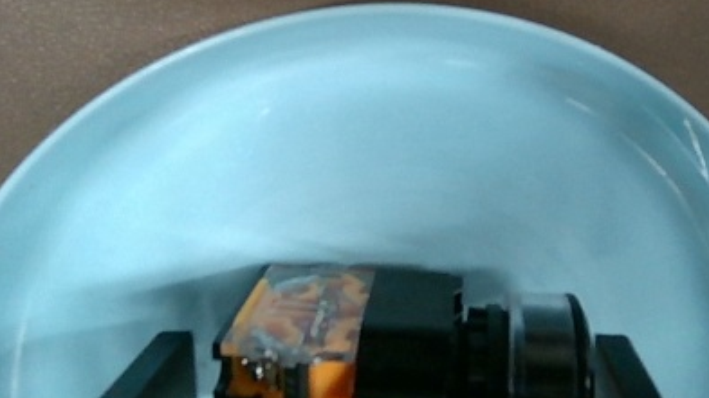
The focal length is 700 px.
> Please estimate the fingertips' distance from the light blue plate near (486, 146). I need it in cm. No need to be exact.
The fingertips are 6cm from the light blue plate near (486, 146).
